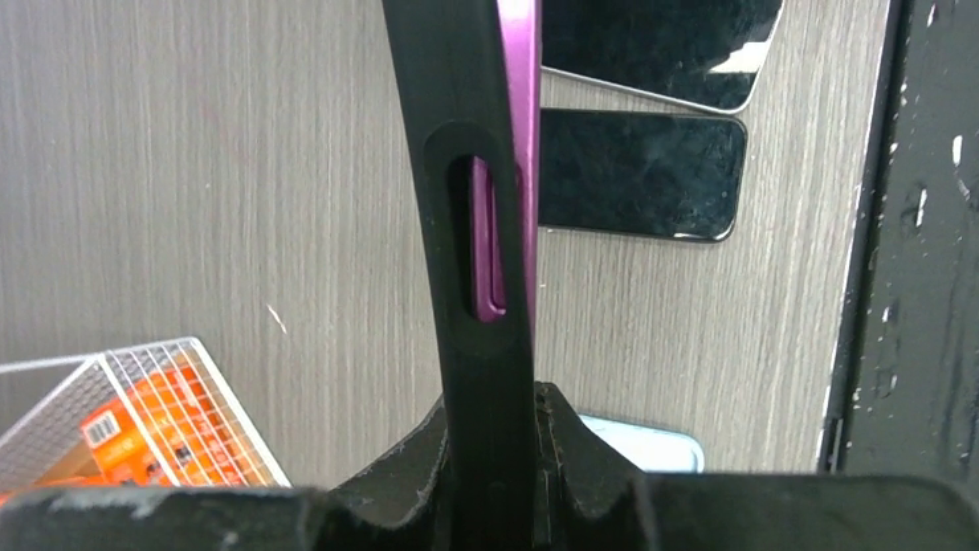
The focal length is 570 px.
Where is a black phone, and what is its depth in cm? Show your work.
Location: (639, 168)
Edge pixels: (637, 234), (644, 114)
Span in pixels = sqrt((644 - 637)**2 + (234 - 114)**2) = 120 px
Actual span ~ 7.0 cm
Depth = focal length * actual span / span in pixels = 570 * 7.0 / 120 = 33.2 cm
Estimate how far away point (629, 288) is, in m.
0.353
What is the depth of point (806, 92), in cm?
31.4
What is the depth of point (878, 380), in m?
0.321
